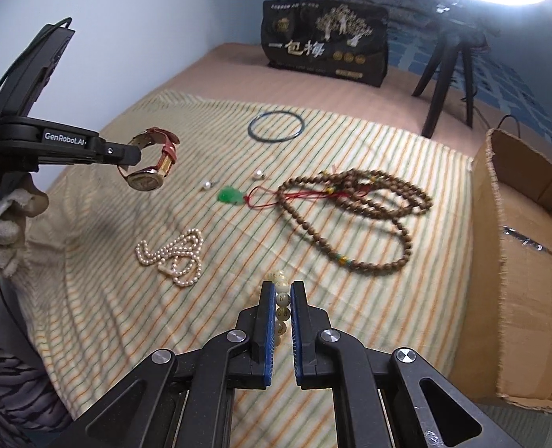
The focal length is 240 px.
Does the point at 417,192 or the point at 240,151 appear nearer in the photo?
the point at 417,192

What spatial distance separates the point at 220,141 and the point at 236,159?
0.05m

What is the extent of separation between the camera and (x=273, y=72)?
402 millimetres

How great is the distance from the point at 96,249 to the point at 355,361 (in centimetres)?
27.8

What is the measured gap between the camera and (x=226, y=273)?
18.9 cm

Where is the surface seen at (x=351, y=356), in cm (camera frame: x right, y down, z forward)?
(2.2, 4.0, 6.3)

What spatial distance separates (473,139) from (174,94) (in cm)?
51.7

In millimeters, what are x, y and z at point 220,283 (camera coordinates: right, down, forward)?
(-44, 47, 184)

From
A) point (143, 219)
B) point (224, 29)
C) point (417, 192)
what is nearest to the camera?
point (417, 192)

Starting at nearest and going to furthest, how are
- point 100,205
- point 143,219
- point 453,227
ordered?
point 453,227
point 143,219
point 100,205

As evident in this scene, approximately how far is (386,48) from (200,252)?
1.340ft

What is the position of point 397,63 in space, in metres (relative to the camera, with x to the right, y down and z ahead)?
(0.293, -0.394, 0.443)

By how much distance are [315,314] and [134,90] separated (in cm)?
56.3

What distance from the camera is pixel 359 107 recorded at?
0.31m

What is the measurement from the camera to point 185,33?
0.43 meters

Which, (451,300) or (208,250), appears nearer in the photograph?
(451,300)

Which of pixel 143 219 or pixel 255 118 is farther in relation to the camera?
pixel 255 118

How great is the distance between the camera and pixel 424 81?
11.61 inches

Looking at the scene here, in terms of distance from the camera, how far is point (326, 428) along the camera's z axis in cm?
11.5

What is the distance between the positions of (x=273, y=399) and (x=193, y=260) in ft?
0.42

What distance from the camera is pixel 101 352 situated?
0.16m

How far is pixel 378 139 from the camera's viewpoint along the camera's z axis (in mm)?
257

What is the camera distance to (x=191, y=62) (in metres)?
0.49
